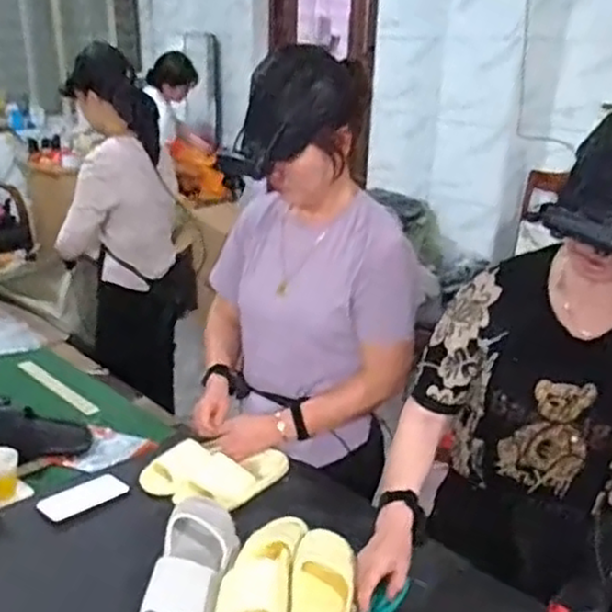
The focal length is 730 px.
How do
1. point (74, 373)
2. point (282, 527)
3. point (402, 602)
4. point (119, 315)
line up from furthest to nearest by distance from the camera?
point (119, 315) > point (74, 373) > point (282, 527) > point (402, 602)

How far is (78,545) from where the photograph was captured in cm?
121.7

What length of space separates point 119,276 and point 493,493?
148.0 cm

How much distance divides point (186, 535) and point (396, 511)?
0.34 m

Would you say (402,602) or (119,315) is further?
(119,315)

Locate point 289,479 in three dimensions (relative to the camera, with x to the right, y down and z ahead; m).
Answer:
(-0.032, 0.347, 1.423)

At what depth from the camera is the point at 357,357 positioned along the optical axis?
1377mm

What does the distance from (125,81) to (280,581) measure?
1.72 metres

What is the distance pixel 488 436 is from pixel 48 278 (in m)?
1.97

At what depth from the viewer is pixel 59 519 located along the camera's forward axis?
1.28 m

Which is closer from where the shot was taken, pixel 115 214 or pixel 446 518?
pixel 446 518

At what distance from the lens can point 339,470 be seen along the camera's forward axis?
4.769 ft

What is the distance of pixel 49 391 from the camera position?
2.06m

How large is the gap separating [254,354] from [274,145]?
443mm

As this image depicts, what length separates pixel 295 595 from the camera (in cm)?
100.8

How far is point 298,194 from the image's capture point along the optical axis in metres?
1.33

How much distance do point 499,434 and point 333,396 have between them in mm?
354

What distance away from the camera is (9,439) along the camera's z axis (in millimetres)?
1567

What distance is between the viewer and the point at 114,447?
1.68 meters

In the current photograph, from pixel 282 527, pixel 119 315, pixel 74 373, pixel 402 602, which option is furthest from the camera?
pixel 119 315

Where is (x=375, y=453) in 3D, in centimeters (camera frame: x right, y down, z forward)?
(14.1, 30.0, 145.2)

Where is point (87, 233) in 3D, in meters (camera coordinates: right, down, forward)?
(-0.669, -0.216, 2.257)

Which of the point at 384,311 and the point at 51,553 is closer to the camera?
the point at 51,553
